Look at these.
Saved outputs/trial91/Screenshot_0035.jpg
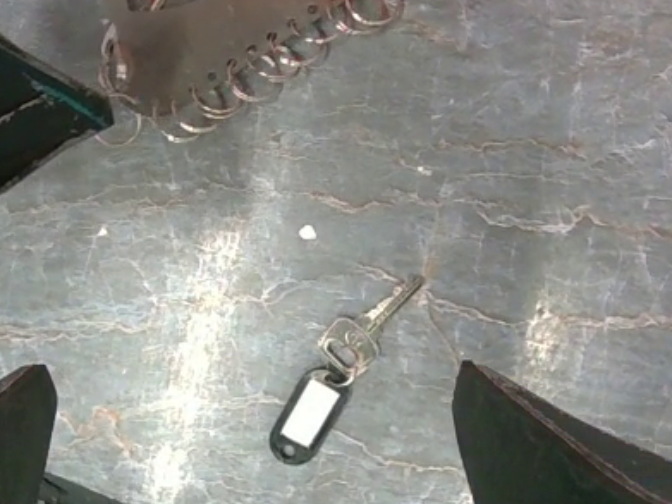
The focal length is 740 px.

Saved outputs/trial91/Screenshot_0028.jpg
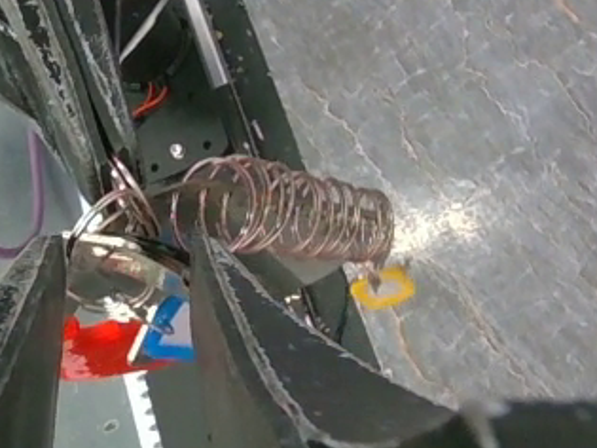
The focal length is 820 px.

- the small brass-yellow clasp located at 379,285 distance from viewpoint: 51.1 cm
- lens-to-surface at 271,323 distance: 10.5 cm
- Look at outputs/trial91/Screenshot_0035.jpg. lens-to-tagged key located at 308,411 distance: 32.3 cm
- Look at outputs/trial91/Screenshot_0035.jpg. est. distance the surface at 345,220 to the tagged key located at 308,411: 8.5 cm
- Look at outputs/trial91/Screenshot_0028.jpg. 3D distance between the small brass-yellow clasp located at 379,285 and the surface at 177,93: 19.0 cm
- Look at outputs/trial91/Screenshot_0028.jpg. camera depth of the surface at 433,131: 52.7 cm
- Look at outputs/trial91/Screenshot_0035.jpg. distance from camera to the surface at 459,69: 31.3 cm
